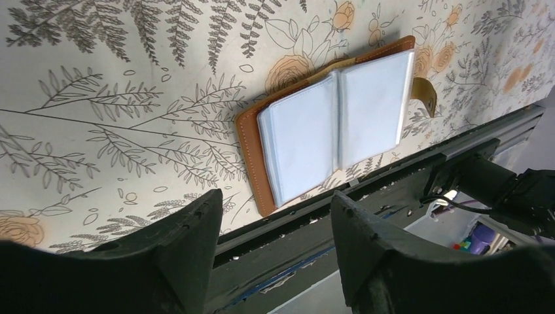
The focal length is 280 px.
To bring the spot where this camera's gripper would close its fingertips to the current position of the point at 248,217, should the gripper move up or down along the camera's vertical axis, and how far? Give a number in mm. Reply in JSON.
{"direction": "down", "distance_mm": 28}

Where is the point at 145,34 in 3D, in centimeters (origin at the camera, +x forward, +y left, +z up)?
(12.8, 6.1, 5.8)

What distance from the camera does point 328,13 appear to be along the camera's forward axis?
0.585 feet

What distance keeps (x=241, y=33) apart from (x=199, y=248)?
113 mm

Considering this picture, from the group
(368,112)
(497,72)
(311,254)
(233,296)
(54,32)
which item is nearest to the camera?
(54,32)

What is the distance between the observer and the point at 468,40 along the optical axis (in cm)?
28.8

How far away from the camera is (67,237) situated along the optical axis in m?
0.154

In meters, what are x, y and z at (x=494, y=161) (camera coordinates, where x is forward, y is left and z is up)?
(0.554, -0.429, -0.004)

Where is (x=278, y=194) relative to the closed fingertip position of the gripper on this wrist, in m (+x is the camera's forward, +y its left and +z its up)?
(0.071, -0.002, -0.008)

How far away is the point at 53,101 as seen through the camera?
121mm

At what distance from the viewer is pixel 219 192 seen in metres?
0.141

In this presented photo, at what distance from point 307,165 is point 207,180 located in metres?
0.078

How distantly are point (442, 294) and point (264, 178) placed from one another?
6.44 inches

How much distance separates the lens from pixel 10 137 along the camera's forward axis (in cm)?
11.9

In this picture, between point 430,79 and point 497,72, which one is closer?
point 430,79

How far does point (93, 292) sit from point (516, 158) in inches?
32.67

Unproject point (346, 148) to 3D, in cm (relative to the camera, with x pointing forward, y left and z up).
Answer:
(24.1, -5.8, 1.0)

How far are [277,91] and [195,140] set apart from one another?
60 mm

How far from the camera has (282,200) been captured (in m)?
0.226

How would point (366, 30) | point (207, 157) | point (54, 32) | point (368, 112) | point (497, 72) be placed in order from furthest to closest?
point (497, 72), point (368, 112), point (366, 30), point (207, 157), point (54, 32)

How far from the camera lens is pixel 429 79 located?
28.3 cm

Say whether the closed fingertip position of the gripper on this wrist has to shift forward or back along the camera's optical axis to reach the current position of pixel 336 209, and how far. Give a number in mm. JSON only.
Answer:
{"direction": "back", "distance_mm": 20}

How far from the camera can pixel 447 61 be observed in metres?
0.285

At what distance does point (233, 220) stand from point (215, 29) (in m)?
0.139

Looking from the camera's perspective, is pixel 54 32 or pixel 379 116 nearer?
pixel 54 32

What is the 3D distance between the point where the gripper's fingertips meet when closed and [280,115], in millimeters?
57

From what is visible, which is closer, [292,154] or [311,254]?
[292,154]
